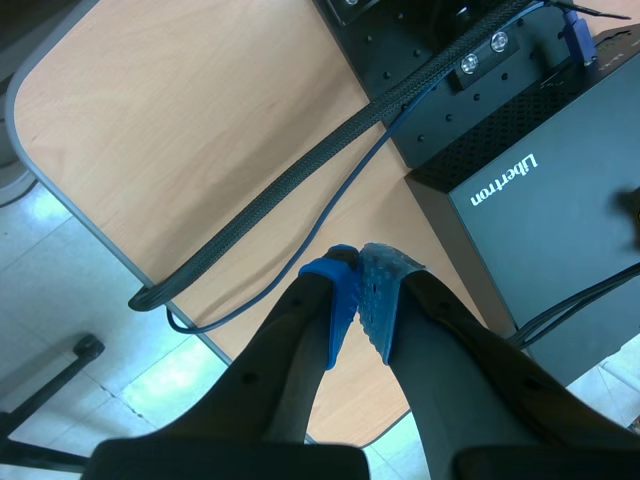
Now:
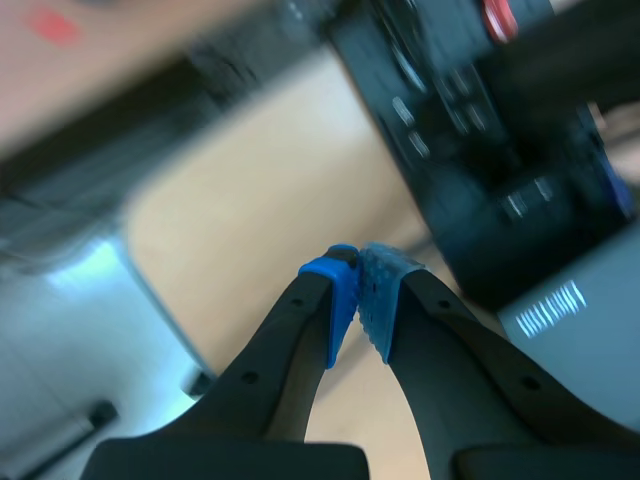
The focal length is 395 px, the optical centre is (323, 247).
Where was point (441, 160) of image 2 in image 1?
[379, 15]
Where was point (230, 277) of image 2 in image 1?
[151, 173]
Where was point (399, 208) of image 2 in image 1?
[336, 79]
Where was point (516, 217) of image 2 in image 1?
[469, 81]
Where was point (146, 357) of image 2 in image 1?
[122, 289]
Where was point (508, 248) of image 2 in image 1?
[461, 119]
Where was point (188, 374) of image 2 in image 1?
hidden
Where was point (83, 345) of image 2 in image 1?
[54, 283]
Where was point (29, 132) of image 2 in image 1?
out of view
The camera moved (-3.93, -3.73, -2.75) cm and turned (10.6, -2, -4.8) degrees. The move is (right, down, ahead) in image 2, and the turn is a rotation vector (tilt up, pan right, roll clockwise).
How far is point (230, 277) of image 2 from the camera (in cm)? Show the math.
In image 1: (151, 173)
Lens distortion: small
With the camera's turn undone = (151, 173) rotated by (-10.6, 2, 4.8) degrees = (174, 234)
Disparity in x = 174 - 230 = -56 px
Pixels from centre = 174 - 323 = -149 px
Depth = (focal length * move right - pixels from centre * move ahead) / disparity = (395 * (-3.93) - (-149) * (-2.75)) / (-56) = (-1552.35 - 409.75) / (-56) = -1962.1 / (-56) = 35.0 cm
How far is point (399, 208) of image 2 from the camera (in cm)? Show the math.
In image 1: (336, 79)
Lens distortion: small
With the camera's turn undone = (336, 79) rotated by (-10.6, 2, 4.8) degrees = (359, 162)
Disparity in y = 162 - 208 = -46 px
Pixels from centre = 162 - 247 = -85 px
Depth = (focal length * move down - pixels from centre * move ahead) / disparity = (395 * (-3.73) - (-85) * (-2.75)) / (-46) = (-1473.35 - 233.75) / (-46) = -1707.1 / (-46) = 37.1 cm
